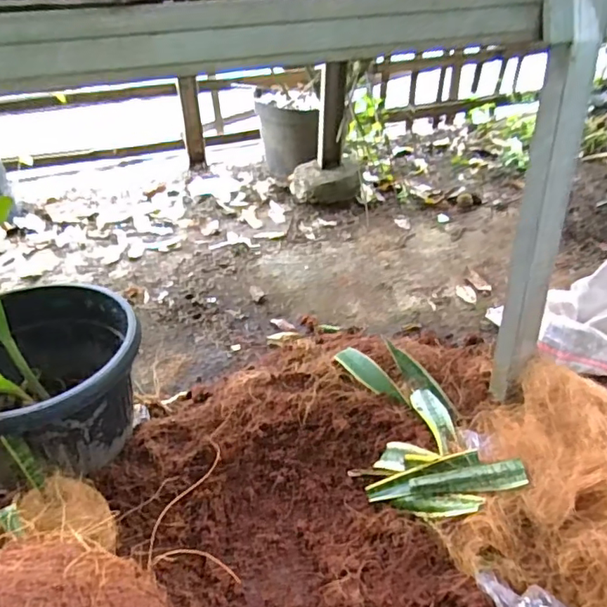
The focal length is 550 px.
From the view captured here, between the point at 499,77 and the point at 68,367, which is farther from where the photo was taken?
the point at 499,77

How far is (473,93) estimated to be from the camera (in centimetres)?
226.3

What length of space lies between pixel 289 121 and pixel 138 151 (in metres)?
0.570

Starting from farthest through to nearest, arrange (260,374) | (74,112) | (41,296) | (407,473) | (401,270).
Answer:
(74,112) > (401,270) > (260,374) > (41,296) > (407,473)

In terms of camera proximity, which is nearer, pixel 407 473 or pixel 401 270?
pixel 407 473

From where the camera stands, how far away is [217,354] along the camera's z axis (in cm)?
119.2

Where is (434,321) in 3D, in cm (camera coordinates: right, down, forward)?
(30.3, 4.1, 126.4)

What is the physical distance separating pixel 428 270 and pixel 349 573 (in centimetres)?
88.1

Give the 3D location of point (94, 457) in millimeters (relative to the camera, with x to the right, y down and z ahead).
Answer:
(-332, 244, 867)

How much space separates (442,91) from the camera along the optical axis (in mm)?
2236

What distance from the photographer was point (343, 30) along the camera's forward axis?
1.766m

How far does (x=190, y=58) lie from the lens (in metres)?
1.790

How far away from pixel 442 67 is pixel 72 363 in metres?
1.860

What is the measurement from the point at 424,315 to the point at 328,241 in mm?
424

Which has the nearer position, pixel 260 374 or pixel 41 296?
pixel 41 296

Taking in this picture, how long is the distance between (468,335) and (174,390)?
25.13 inches

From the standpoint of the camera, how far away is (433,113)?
7.445ft

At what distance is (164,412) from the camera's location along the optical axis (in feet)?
3.397

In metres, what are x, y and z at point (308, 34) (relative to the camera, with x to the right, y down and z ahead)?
(0.017, -0.885, 1.800)

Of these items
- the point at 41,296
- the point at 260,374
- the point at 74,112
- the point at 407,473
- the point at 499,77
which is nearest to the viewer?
the point at 407,473

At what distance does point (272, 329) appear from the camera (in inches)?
48.99

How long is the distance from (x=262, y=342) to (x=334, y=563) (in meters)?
0.525

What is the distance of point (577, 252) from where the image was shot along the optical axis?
147.0 cm
